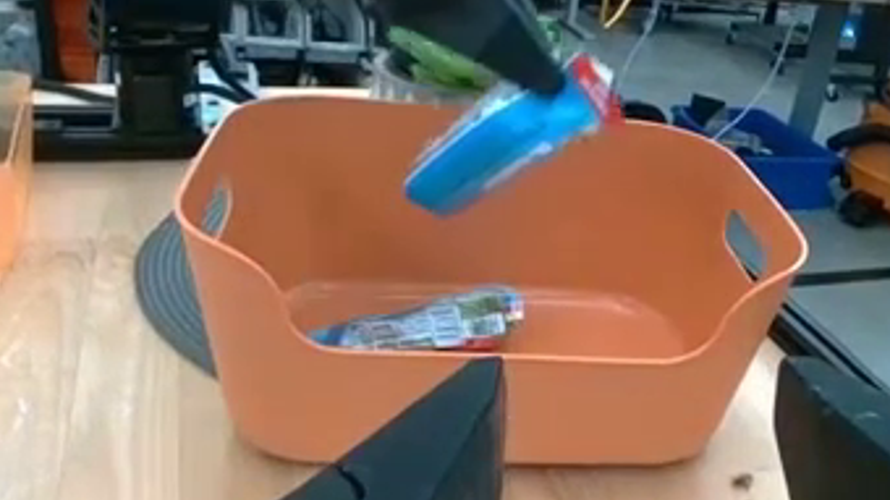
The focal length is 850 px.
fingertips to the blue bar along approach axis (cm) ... 24.4
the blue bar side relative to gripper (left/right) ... left
